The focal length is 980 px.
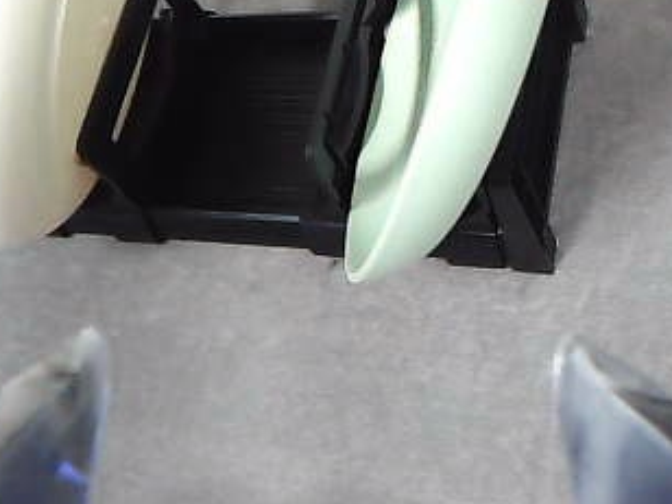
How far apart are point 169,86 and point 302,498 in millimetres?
195

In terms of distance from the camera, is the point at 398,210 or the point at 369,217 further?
the point at 369,217

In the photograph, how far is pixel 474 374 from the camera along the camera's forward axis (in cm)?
37.3

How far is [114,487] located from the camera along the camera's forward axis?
40.7cm

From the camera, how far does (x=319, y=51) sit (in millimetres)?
453

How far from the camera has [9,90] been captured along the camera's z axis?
1.030ft

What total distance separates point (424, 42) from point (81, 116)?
5.73 inches

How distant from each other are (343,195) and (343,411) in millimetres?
84

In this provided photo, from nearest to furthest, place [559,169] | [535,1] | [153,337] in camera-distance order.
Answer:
[535,1] < [559,169] < [153,337]

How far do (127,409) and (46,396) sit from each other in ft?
1.04

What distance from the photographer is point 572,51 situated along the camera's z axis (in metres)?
0.41

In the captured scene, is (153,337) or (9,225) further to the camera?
(153,337)

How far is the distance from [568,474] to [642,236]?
0.302ft

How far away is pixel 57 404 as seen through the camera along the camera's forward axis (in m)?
0.11

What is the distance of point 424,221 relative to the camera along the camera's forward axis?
0.892ft

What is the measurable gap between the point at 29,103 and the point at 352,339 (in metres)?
0.15

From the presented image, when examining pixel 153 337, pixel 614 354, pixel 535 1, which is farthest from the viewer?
pixel 153 337

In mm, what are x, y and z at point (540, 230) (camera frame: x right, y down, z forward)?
(73, -8, 355)

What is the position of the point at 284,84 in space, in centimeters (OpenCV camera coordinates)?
(-2.4, -7.9, 45.5)

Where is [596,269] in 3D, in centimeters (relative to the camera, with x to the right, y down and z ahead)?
(9.8, 0.6, 37.2)

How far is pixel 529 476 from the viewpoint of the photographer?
35.2 centimetres

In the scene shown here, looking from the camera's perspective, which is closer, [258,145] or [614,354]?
[614,354]

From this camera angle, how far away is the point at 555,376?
0.36 meters
